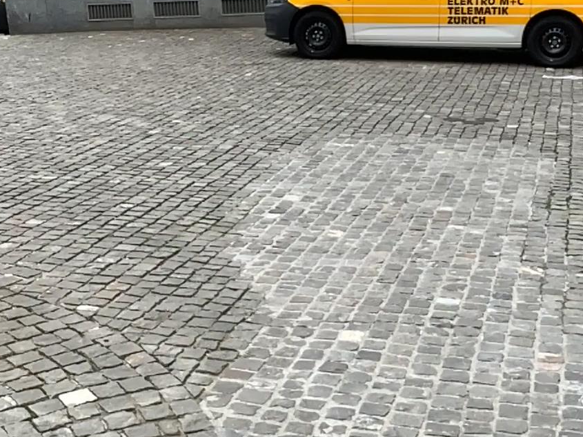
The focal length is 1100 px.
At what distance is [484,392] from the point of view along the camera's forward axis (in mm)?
3974

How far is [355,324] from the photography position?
4.65 meters

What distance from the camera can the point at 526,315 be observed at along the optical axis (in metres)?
4.79

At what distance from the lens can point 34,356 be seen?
431 centimetres

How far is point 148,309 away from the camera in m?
4.83

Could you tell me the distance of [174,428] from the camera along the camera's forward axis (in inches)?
145

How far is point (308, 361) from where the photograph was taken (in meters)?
4.25
